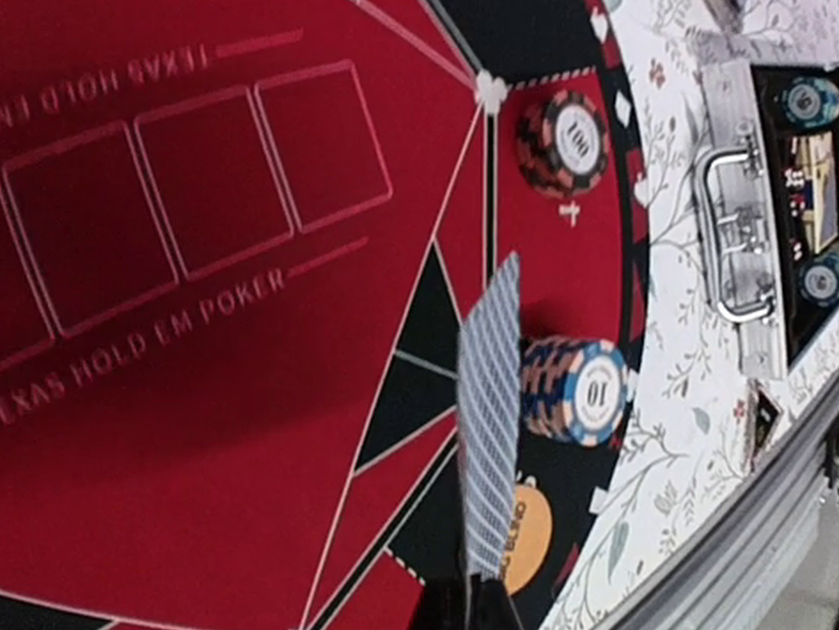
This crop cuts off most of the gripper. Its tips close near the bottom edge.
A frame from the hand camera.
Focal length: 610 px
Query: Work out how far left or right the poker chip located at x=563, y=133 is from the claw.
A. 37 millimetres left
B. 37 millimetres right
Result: B. 37 millimetres right
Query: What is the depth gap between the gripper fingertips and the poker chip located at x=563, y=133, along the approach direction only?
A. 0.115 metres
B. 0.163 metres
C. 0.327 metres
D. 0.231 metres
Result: B. 0.163 metres
